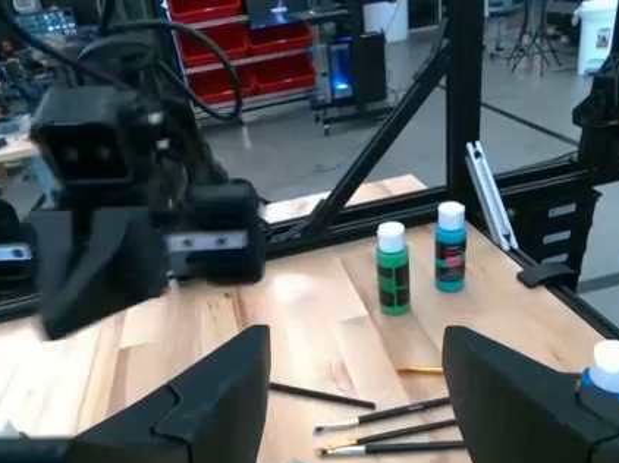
Query: Turning the camera which way, left or right, would fail to move the teal paint bottle at <451, 211> toward the centre of the frame?
Result: left
Query: Pulled directly away from the camera, would the teal paint bottle at <451, 211> lead the way ahead of the white cap at <616, 358>?
Result: yes
Query: If a robot sorting these two by position mixed up its rule and ordered them left-to-right instead of right-to-left, which comes first, the teal paint bottle at <451, 211> or the white cap at <616, 358>?
Result: the teal paint bottle
Query: If we cropped this photo down to only its right half, would the white cap at <616, 358> still be in it?
Result: yes
